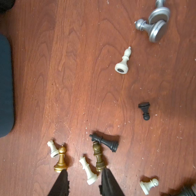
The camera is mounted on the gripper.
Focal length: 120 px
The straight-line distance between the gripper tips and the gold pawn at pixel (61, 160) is 5.5 in.
